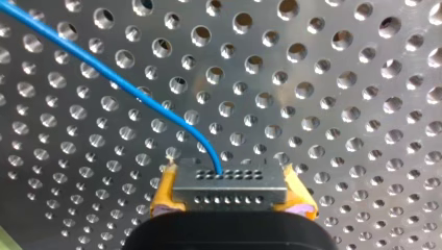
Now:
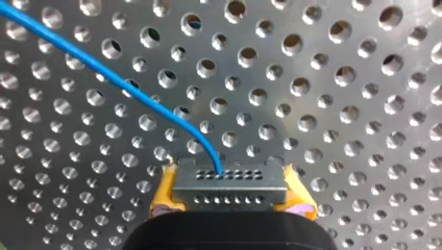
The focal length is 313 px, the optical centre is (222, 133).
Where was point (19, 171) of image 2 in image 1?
out of view
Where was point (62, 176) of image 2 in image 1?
[17, 95]
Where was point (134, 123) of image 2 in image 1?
[89, 20]
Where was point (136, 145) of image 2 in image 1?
[94, 50]
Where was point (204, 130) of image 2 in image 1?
[171, 26]
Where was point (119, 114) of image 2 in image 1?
[70, 8]
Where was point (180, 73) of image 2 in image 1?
out of view
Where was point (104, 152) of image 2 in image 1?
[60, 61]
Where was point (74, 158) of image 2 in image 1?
[28, 71]
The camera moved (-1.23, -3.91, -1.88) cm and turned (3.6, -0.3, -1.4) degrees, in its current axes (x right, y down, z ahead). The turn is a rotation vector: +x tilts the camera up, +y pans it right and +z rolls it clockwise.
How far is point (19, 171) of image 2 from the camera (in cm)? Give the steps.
Same point in image 1: out of view, so can't triangulate
Estimated depth ≈ 19.3 cm
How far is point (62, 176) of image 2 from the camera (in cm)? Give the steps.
Same point in image 1: (17, 95)
Lens distortion: small
Corrected for the turn = (17, 95) rotated by (-3.6, 0.3, 1.4) degrees = (21, 110)
Shift in y = 110 − 176 = -66 px
Pixels from centre = 110 − 133 = -23 px
Depth = (focal length × move down − pixels from centre × move ahead) ÷ shift = (313 × (-3.91) − (-23) × (-1.88)) ÷ (-66) = (-1223.83 − 43.24) ÷ (-66) = -1267.07 ÷ (-66) = 19.2 cm
